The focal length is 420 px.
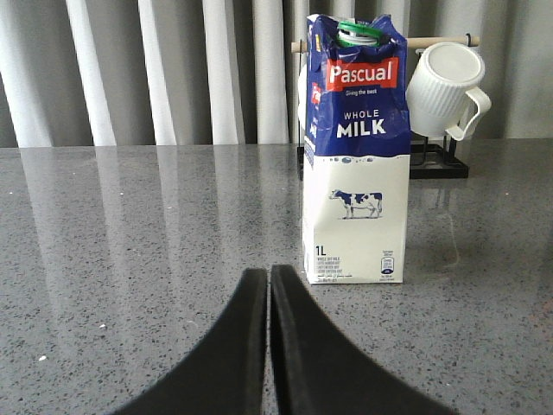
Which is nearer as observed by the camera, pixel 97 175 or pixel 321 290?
pixel 321 290

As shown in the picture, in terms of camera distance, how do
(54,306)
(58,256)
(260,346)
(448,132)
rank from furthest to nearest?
1. (448,132)
2. (58,256)
3. (54,306)
4. (260,346)

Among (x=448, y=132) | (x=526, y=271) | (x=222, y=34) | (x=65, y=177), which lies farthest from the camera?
(x=222, y=34)

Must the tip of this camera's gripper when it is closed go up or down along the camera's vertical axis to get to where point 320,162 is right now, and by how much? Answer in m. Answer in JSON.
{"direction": "up", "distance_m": 0.053}

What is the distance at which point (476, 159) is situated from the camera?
644 millimetres

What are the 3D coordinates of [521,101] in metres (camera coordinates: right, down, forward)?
(0.425, -0.153, 0.745)

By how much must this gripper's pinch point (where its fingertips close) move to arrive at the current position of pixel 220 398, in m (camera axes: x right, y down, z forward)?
(-0.007, -0.004, -0.057)

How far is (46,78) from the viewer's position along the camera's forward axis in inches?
30.11

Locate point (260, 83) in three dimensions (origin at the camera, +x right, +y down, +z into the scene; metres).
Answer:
(-0.028, -0.187, 0.747)

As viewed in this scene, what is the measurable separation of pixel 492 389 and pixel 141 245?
12.25 inches

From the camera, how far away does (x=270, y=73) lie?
731mm

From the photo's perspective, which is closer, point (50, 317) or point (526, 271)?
point (50, 317)

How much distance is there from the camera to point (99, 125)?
0.78 m

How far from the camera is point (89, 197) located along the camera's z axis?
1.781 ft

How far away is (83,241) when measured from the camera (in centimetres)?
42.7

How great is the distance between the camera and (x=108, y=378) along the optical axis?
0.26 m

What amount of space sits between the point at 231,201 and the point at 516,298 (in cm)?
31.4

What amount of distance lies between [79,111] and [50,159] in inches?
5.51

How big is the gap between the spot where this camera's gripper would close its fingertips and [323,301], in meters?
0.21

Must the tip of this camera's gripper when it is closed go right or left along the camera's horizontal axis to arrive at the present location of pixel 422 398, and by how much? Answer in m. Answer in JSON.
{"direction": "right", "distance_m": 0.020}

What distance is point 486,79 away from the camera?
75.9cm

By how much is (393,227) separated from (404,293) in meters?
0.05

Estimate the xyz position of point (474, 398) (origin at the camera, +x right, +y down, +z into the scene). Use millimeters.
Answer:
(108, 113, 234)

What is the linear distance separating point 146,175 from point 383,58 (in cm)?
42.8

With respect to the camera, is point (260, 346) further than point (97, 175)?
No

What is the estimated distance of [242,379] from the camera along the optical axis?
65 mm

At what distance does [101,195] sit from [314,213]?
343mm
